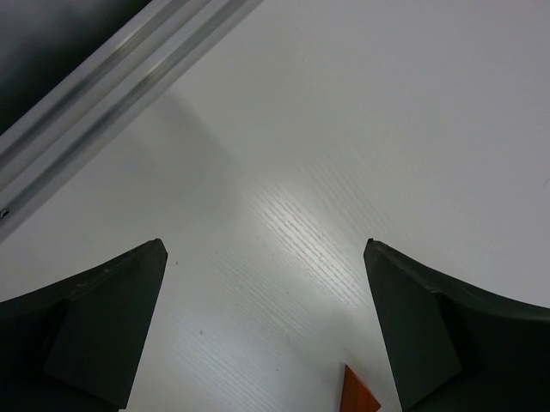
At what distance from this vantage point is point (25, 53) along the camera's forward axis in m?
0.266

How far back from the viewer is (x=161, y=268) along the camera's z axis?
0.145 metres

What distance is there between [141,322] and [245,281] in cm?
18.8

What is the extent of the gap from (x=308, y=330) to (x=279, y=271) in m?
0.069

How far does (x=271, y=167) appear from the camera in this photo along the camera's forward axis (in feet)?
0.980

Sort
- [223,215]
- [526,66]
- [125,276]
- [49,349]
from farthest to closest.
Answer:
[526,66] > [223,215] > [125,276] > [49,349]

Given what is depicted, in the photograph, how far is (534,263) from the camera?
38.8 centimetres

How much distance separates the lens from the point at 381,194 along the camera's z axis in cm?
32.8

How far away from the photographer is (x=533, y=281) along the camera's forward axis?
15.43 inches

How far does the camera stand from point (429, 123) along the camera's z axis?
12.96 inches

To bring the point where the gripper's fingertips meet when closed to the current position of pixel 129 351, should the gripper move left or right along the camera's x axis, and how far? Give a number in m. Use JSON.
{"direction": "left", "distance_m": 0.044}

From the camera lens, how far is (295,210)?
310 mm

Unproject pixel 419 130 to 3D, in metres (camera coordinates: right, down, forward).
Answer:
(0.138, -0.075, 0.328)

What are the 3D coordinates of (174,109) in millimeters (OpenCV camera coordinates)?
(-84, -79, 273)

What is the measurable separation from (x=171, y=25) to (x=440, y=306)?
28.6cm

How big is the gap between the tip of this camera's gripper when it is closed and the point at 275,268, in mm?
169

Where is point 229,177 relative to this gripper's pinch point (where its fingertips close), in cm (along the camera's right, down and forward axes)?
(-3.6, -4.4, 14.2)

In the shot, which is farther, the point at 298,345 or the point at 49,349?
the point at 298,345

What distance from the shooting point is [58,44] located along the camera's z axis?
0.907ft

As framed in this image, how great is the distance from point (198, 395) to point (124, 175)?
0.214 metres

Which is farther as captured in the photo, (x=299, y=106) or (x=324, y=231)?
(x=324, y=231)

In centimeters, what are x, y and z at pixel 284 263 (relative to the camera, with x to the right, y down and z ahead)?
(0.6, 5.4, 31.5)

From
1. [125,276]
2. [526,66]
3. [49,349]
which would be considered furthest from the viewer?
[526,66]

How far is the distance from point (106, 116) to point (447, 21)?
32.2 cm

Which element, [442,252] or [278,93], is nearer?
[278,93]

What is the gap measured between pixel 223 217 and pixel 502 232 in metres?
0.306

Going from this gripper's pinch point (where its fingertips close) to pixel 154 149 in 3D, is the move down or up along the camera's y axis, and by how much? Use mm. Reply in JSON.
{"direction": "up", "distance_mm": 65}
